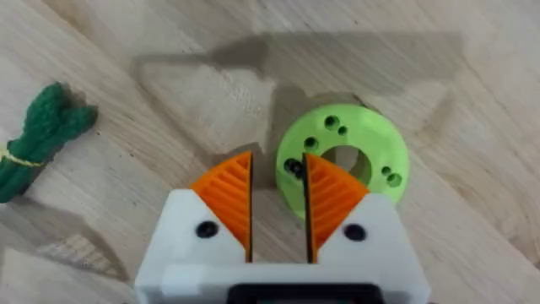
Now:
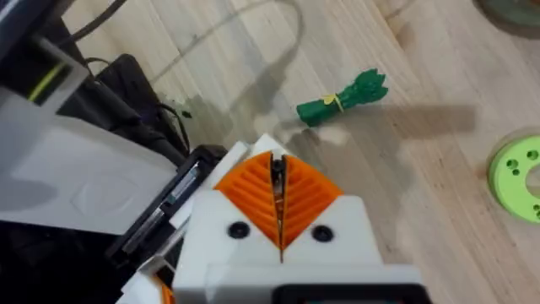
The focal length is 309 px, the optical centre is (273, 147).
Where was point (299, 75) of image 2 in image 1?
out of view
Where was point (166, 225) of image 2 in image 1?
out of view
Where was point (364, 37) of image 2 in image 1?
[23, 35]
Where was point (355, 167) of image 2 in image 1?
[108, 229]
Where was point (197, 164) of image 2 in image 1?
moved
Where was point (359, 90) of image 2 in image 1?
[31, 128]
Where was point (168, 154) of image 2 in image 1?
out of view
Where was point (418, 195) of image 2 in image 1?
hidden
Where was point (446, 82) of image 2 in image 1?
[170, 70]
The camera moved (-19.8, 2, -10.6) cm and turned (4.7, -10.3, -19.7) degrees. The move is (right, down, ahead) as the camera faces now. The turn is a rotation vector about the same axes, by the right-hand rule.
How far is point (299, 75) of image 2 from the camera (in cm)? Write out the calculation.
In image 1: out of view, so can't triangulate
Estimated depth ≈ 36.7 cm
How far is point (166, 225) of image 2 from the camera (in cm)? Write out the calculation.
In image 1: out of view, so can't triangulate
Estimated depth ≈ 20.6 cm
